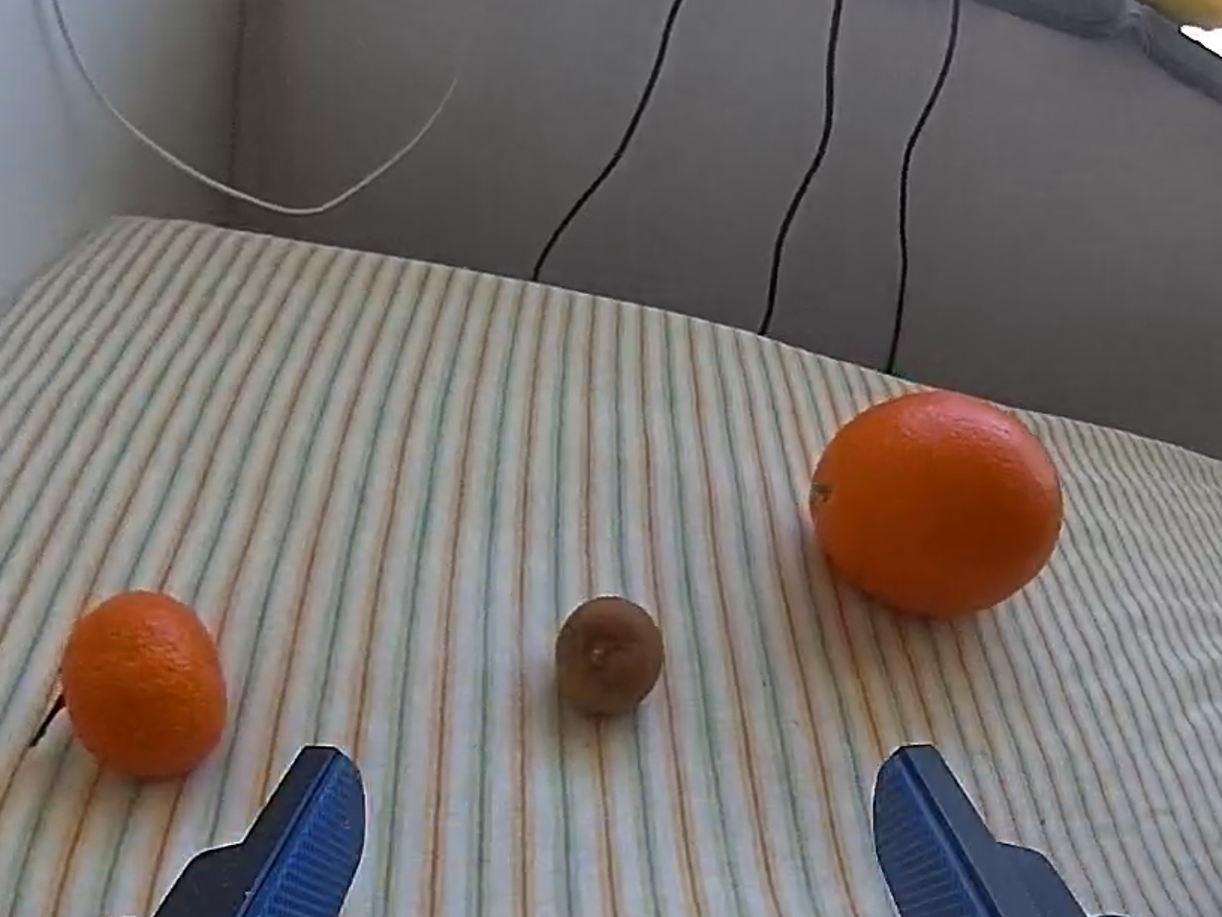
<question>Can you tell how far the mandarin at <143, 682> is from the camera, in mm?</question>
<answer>About 153 millimetres.</answer>
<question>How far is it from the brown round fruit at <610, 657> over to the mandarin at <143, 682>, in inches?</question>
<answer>About 3.9 inches.</answer>
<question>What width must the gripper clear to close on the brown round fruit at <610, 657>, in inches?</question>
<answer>About 1.0 inches.</answer>
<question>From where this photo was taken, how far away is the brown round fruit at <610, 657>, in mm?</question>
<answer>About 201 millimetres.</answer>
